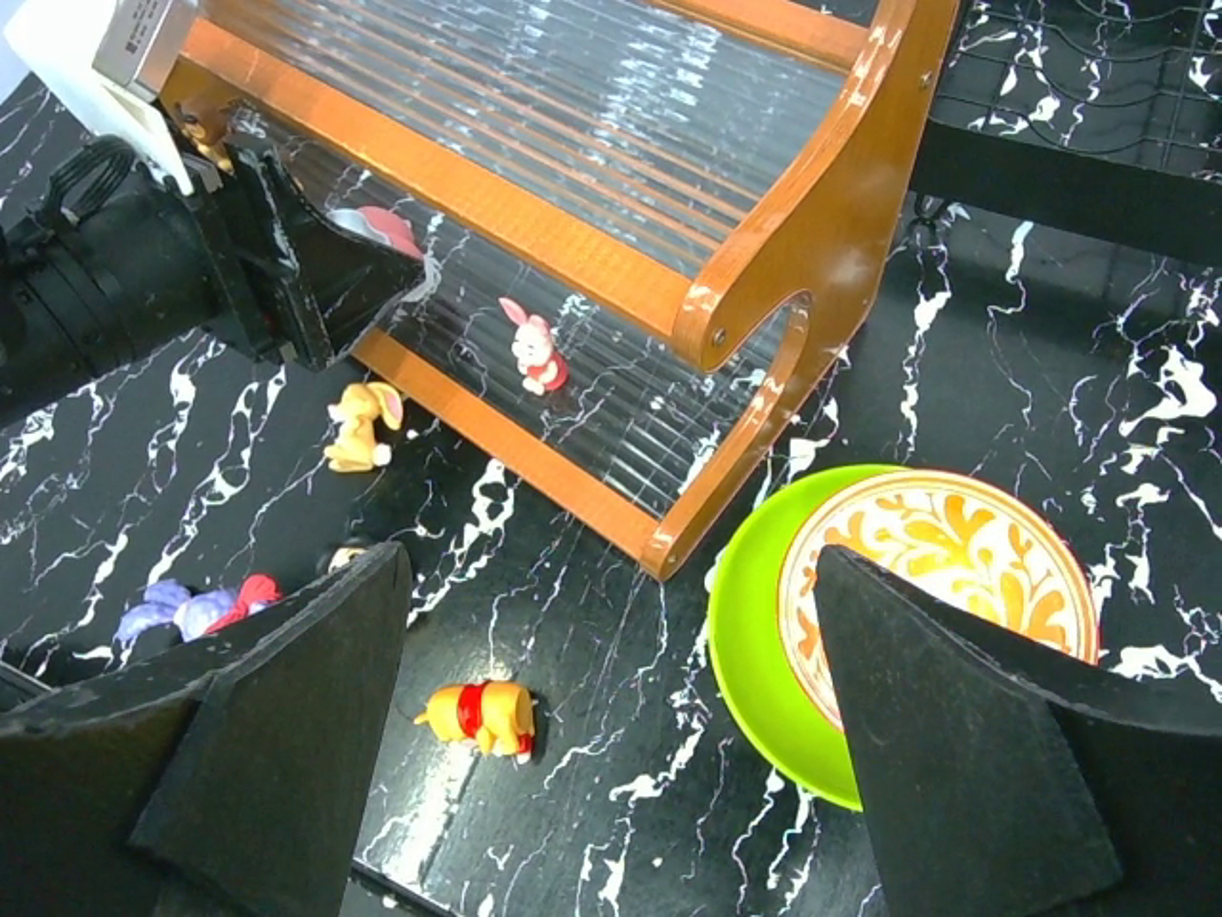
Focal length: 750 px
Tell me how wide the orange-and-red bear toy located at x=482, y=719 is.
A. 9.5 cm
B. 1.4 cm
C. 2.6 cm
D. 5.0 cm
C
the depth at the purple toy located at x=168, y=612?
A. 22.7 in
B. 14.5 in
B
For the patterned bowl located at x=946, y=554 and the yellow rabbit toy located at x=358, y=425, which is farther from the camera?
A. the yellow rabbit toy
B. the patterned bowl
A
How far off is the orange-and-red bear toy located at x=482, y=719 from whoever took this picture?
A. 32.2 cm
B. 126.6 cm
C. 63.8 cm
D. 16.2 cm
A
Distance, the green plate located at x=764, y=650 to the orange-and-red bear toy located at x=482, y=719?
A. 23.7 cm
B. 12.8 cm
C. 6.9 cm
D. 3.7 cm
B
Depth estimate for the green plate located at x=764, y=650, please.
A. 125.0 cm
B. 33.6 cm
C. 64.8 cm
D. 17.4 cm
B
